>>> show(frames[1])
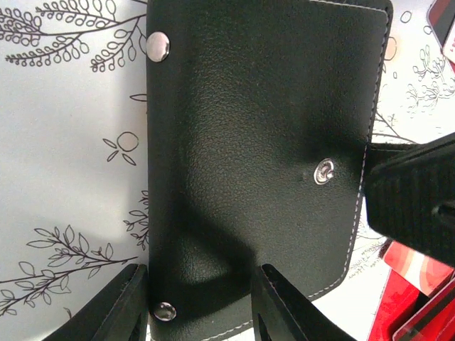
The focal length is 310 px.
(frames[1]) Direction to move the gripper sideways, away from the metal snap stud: right.
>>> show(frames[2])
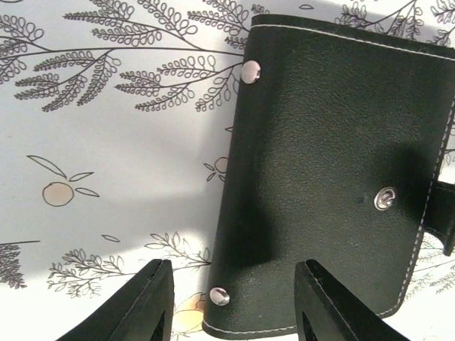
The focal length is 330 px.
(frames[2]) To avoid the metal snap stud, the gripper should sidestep left.
